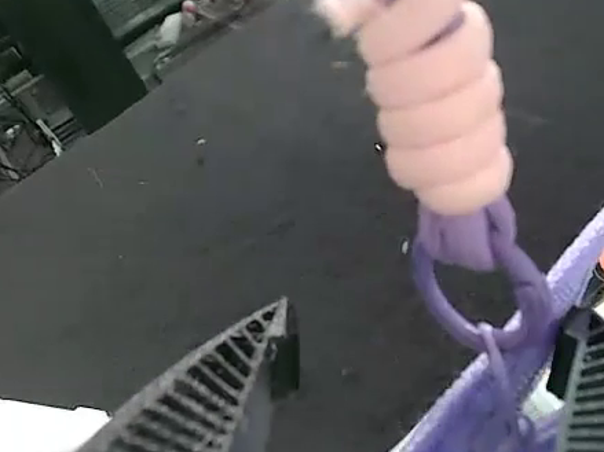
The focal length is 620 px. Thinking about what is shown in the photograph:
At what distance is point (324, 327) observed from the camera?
362 millimetres

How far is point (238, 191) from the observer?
0.460 m

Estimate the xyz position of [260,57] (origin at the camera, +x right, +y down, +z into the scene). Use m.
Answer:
(-0.037, -0.154, 0.564)

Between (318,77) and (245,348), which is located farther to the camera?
(318,77)

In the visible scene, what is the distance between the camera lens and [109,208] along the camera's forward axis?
1.652ft

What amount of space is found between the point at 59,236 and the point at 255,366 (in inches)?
16.97

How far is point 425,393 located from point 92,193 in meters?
0.333

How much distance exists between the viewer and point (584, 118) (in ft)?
1.270

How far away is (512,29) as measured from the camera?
0.466m

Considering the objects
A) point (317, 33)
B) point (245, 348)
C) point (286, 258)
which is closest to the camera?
point (245, 348)

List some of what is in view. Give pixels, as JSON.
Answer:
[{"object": "purple zip ring", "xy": [454, 282]}, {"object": "pink coiled cord", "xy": [434, 76]}]

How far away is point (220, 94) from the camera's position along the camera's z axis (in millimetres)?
547

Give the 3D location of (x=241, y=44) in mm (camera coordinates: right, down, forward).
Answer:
(-57, -172, 589)

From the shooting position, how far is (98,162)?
1.799 ft

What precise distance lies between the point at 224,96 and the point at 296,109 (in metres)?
0.079

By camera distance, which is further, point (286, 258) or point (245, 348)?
point (286, 258)

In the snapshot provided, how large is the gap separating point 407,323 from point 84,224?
0.930ft

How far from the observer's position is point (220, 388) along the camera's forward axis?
4.14 inches
